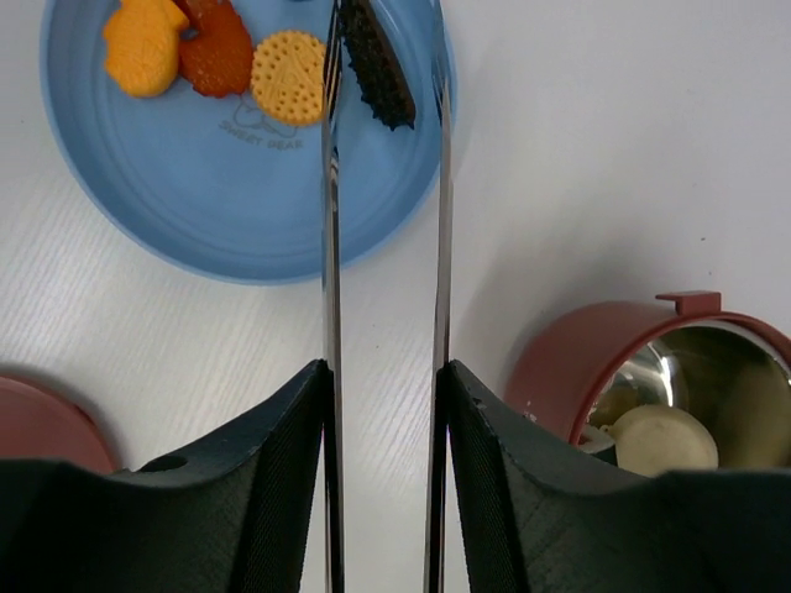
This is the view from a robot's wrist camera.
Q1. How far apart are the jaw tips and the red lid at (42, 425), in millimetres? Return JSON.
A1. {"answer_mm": 215}

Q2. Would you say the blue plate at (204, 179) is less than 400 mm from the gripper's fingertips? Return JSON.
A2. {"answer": true}

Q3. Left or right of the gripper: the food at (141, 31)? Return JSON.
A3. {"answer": "left"}

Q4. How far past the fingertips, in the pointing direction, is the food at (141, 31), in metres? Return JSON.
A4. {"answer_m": 0.168}

